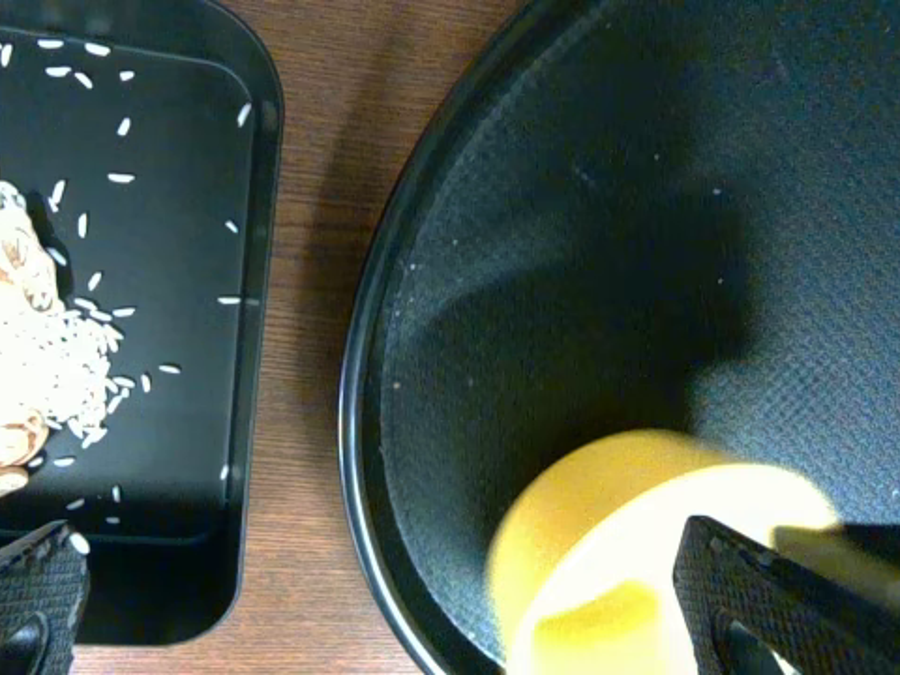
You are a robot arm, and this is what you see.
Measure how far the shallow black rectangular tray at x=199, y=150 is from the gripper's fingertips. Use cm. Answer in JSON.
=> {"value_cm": 14.2}
